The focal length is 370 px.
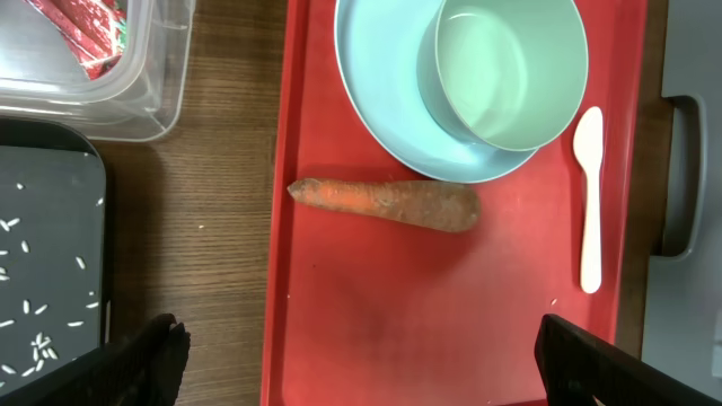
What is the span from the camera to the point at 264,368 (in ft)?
0.772

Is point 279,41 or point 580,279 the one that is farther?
point 580,279

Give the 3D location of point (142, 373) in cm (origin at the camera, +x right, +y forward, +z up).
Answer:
(-4.7, 7.8, -3.7)

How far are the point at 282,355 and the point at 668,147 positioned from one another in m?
0.397

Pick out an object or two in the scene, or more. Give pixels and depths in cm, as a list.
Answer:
- carrot [384,205]: 23.7 cm

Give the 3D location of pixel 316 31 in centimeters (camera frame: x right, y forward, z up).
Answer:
(-2.9, 23.9, 11.4)

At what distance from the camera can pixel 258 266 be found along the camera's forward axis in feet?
0.775

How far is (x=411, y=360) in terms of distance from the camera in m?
0.273

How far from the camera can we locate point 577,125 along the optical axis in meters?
0.309

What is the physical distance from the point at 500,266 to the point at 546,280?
5.0cm

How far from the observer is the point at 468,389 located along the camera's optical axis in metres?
0.290

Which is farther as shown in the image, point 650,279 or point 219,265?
point 650,279

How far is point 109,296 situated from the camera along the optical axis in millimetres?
210

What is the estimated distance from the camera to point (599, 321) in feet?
1.066

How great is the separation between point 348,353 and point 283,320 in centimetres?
5.3

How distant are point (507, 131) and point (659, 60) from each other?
7.90 inches

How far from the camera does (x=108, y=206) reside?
20.8cm

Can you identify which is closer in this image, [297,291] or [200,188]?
[200,188]
